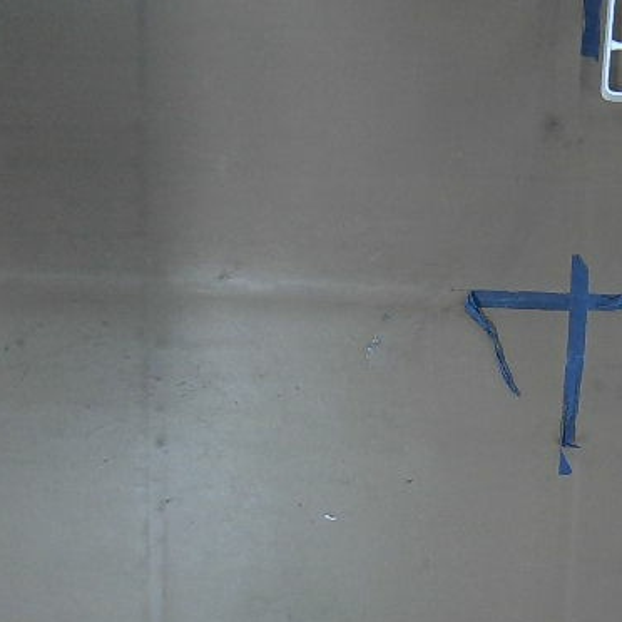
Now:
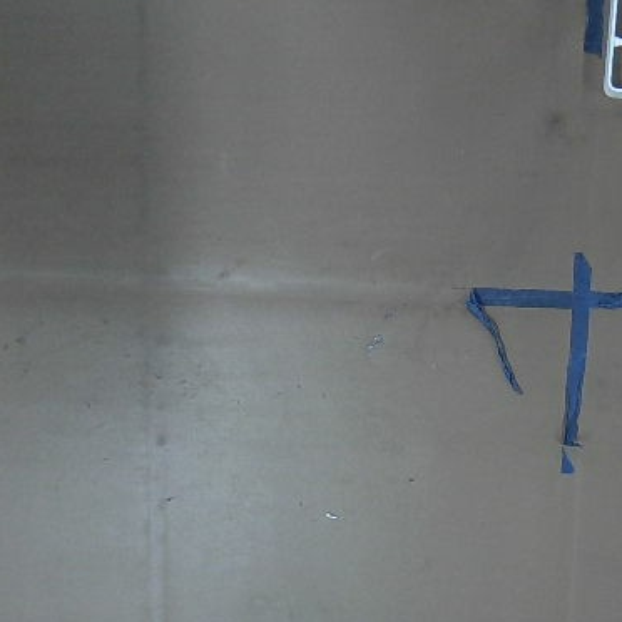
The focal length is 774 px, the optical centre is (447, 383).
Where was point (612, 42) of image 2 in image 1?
[609, 46]
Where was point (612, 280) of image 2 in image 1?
[610, 281]
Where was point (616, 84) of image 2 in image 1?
[612, 87]
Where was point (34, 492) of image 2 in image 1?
[33, 493]
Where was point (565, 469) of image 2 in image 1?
[563, 470]
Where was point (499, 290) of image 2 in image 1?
[496, 292]
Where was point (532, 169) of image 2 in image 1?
[530, 172]
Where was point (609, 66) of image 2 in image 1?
[606, 69]
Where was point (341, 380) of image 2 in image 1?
[340, 382]
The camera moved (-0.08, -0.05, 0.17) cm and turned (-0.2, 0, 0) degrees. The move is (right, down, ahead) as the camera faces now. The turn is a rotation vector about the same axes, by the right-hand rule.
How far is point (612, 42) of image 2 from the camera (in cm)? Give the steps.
Match in image 1: (609, 46)
Lens distortion: small
With the camera's turn undone = (609, 46) rotated by (0.2, 0, 0) degrees = (609, 43)
Parallax in x = 609 - 612 = -3 px, too small to triangulate
Estimated depth ≈ 42.3 cm
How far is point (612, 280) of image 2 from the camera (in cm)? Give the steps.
Match in image 1: (610, 281)
Lens distortion: small
With the camera's turn undone = (610, 281) rotated by (0.2, 0, 0) degrees = (610, 278)
Parallax in x = 610 - 612 = -2 px, too small to triangulate
Estimated depth ≈ 44.2 cm
